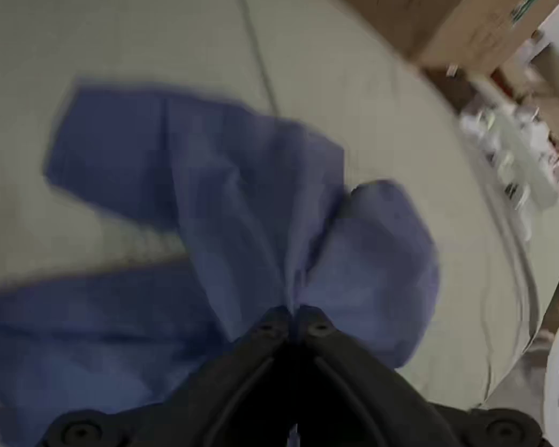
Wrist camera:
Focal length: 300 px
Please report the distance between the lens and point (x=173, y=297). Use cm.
24.0 cm
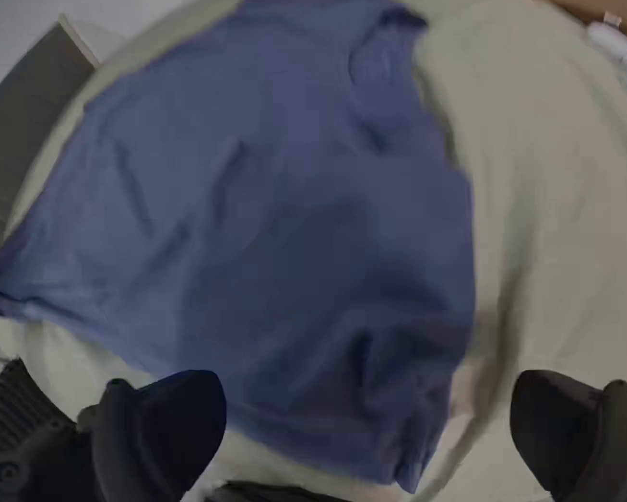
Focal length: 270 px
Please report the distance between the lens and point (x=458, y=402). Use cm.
9.8 cm
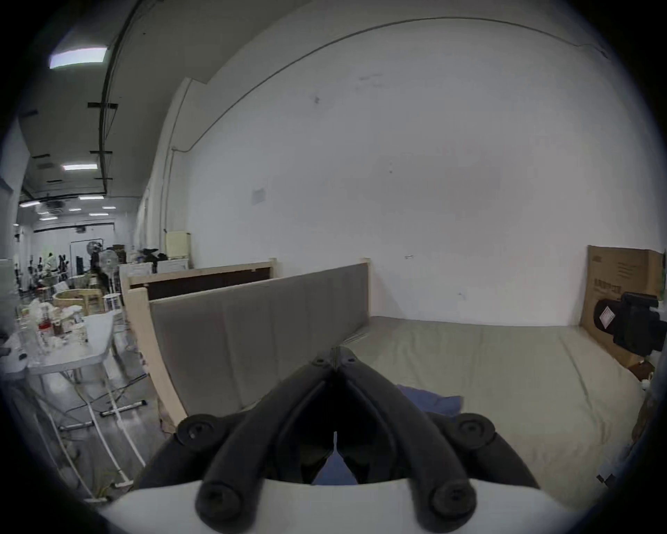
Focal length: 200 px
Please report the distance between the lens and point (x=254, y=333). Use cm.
50.5 cm
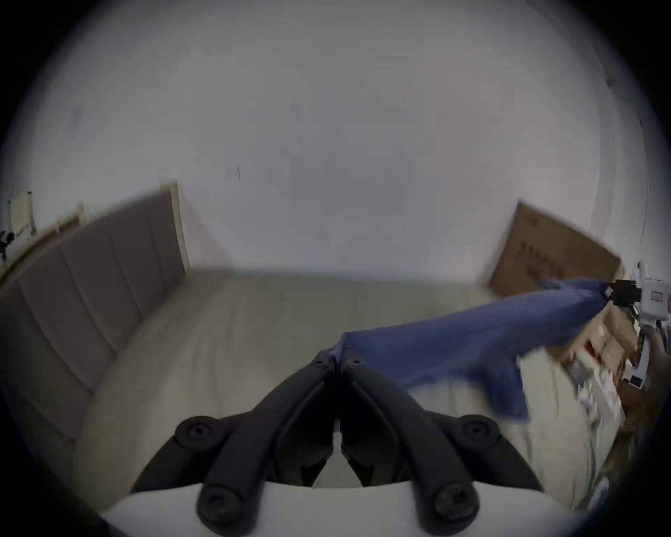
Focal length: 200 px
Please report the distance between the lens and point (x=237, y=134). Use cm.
51.8 cm
